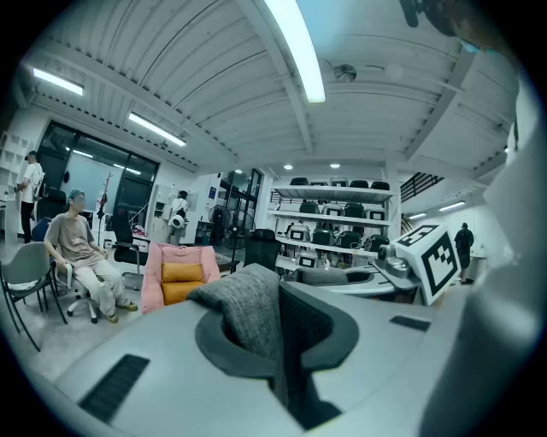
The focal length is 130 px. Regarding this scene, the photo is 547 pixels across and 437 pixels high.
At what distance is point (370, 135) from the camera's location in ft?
5.547

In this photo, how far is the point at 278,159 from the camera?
2.782 metres

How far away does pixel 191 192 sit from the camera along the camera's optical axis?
3656 millimetres

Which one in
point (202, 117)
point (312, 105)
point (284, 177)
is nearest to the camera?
point (312, 105)

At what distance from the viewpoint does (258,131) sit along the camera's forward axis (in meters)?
2.197

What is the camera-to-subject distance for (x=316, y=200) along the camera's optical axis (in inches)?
99.08

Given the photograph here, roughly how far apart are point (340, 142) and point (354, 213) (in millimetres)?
1428

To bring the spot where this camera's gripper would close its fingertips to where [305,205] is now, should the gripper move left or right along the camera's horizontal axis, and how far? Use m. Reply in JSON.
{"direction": "right", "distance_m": 0.525}

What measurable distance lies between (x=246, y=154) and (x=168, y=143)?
2.230 metres

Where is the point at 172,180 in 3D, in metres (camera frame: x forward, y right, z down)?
(3.415, -3.229, -1.198)

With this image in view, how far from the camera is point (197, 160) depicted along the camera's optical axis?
369.7 cm

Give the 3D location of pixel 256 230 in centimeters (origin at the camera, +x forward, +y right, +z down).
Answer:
(194.5, -25.4, 18.5)

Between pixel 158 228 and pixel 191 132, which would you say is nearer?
pixel 191 132

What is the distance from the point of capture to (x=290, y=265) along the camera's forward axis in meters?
2.035

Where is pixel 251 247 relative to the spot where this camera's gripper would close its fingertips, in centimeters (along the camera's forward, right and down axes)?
(175.8, -33.2, 39.3)

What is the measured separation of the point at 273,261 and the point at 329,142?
2.399 metres

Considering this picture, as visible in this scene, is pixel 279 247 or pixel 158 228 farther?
pixel 158 228

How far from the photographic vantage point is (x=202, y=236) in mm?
4313

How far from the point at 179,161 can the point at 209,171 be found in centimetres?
108.4

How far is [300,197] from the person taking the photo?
2.572m

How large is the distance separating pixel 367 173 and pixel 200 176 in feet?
21.549

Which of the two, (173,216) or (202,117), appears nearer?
(202,117)

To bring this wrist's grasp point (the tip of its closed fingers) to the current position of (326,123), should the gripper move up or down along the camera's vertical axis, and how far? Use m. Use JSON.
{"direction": "up", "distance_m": 1.599}

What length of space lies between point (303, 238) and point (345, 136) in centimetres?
197.8

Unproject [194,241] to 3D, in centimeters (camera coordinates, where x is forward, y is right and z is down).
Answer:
(386.0, -262.1, 77.2)

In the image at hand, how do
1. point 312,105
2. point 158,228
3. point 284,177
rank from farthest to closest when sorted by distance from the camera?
point 284,177 > point 158,228 > point 312,105

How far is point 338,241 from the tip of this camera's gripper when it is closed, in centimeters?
199.8
